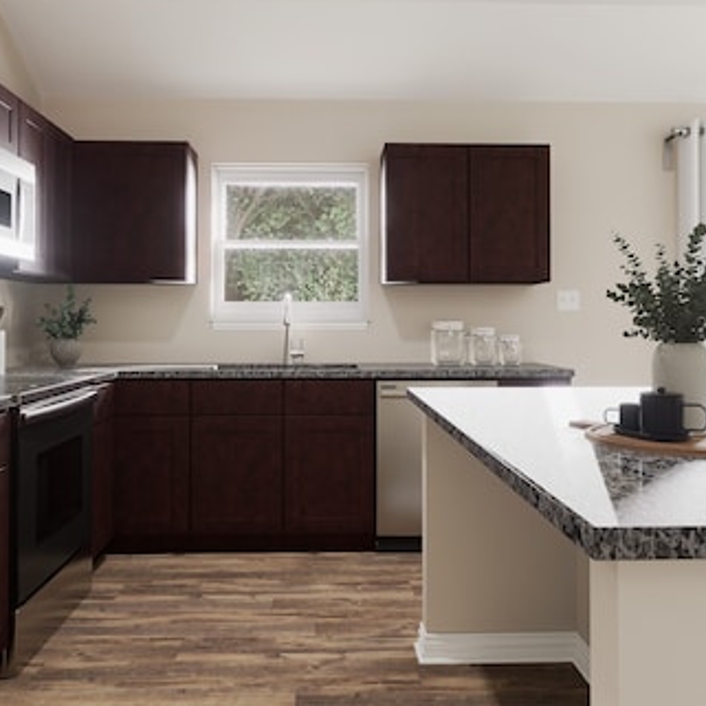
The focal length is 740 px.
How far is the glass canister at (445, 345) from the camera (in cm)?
432.8
